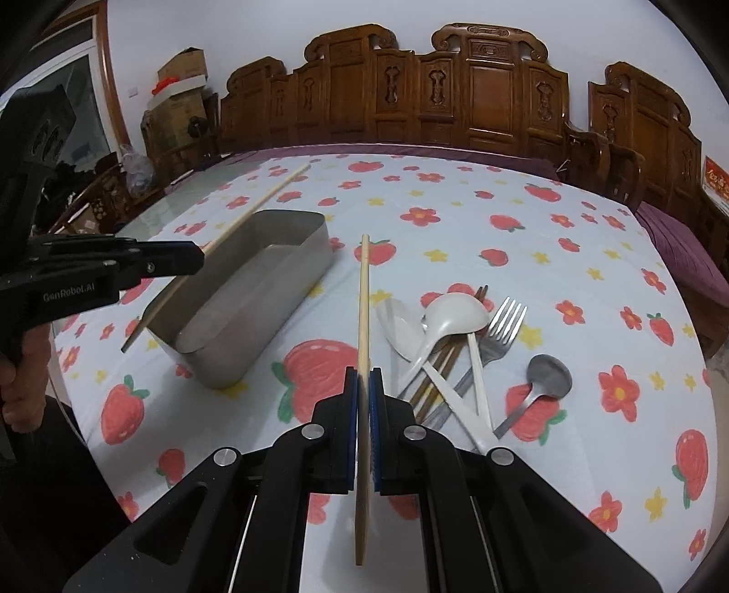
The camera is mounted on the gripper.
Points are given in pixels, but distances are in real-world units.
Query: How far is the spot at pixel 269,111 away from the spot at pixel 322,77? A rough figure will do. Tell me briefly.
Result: Estimated: 43 centimeters.
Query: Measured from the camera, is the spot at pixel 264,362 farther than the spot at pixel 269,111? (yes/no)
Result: no
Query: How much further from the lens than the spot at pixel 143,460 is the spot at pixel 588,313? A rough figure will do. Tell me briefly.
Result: 6 centimeters.
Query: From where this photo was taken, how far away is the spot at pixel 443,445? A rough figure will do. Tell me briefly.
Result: Estimated at 7 centimeters.
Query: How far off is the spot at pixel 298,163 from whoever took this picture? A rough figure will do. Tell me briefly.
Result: Its depth is about 68 centimeters.
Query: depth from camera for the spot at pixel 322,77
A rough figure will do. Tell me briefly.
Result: 111 centimeters from the camera.
